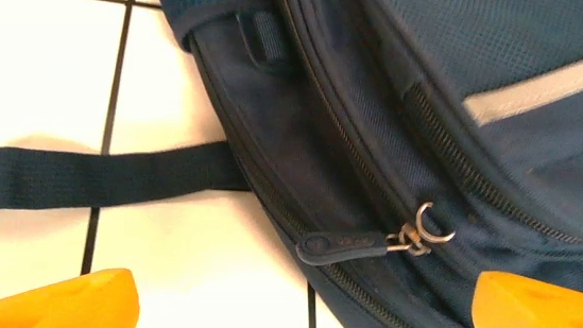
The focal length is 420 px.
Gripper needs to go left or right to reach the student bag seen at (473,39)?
right
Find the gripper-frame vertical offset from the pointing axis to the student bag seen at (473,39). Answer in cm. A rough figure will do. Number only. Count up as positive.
4
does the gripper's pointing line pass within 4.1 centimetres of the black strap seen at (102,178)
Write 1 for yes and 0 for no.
0
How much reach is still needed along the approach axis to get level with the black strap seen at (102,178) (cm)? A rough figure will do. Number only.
9
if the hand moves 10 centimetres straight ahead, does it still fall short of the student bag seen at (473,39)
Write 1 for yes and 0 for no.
0
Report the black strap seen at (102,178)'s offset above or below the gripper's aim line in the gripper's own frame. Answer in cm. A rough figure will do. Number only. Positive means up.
-3
